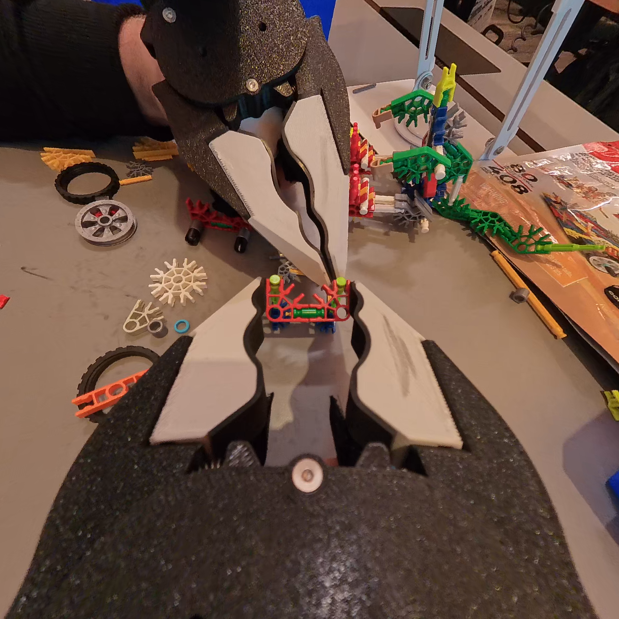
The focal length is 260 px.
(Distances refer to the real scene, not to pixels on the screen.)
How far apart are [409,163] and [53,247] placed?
0.260m

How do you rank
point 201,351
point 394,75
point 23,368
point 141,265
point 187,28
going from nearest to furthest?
point 201,351 < point 187,28 < point 23,368 < point 141,265 < point 394,75

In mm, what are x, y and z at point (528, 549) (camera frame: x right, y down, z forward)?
(38, 42, 45)

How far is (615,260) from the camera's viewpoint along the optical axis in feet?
0.788

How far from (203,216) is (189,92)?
0.295 ft

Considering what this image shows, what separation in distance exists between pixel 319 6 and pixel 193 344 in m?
0.476

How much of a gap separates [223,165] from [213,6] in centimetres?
6.6

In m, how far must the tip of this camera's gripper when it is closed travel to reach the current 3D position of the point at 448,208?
0.179

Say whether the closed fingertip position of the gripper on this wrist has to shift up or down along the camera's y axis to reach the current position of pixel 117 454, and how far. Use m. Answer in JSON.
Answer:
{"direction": "down", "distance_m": 0.047}

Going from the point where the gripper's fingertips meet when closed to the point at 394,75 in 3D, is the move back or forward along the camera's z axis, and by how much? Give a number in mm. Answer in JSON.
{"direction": "forward", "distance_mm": 224}

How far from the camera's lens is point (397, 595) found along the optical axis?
38mm

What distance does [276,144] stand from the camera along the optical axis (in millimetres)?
159

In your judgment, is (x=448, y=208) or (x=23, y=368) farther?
(x=448, y=208)

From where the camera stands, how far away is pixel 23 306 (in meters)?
0.168

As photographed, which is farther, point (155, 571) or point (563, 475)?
point (563, 475)

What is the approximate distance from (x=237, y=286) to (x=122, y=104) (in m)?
0.173

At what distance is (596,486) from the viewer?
0.159m

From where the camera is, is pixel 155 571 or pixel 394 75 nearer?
pixel 155 571

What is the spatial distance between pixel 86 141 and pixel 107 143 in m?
0.017

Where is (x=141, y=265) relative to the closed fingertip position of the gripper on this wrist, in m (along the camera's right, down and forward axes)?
(-0.125, -0.018, 0.040)

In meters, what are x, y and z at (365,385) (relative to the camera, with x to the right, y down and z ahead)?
(0.016, 0.022, 0.075)

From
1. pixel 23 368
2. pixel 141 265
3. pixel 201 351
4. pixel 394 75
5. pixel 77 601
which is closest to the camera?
pixel 77 601

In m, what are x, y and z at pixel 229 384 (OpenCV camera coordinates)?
(-0.023, 0.022, 0.075)

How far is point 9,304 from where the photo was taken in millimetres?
168

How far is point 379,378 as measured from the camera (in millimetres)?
78

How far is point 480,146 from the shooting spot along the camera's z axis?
31.1 cm

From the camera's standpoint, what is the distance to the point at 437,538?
4.4 centimetres
